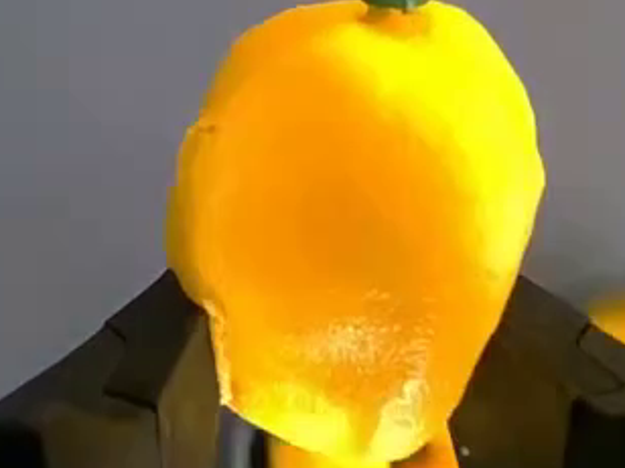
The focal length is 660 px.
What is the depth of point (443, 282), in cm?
7.3
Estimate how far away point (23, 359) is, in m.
0.283
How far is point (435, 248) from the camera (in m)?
0.072
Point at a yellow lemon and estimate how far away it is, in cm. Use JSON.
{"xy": [360, 181], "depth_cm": 7.3}
